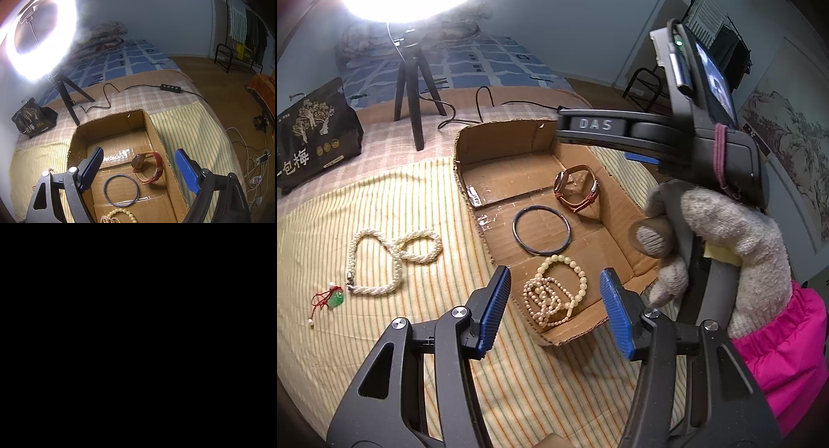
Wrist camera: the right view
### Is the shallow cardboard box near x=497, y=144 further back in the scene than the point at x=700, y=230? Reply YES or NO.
YES

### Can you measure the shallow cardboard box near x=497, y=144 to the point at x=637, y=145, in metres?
0.238 metres or so.

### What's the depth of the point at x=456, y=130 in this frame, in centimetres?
Estimated at 32.9 centimetres.

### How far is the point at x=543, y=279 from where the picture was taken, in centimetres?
Its depth is about 21.5 centimetres.

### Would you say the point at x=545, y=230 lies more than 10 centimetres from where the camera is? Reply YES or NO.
YES

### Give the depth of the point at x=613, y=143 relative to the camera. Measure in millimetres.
I'd estimate 108 millimetres.

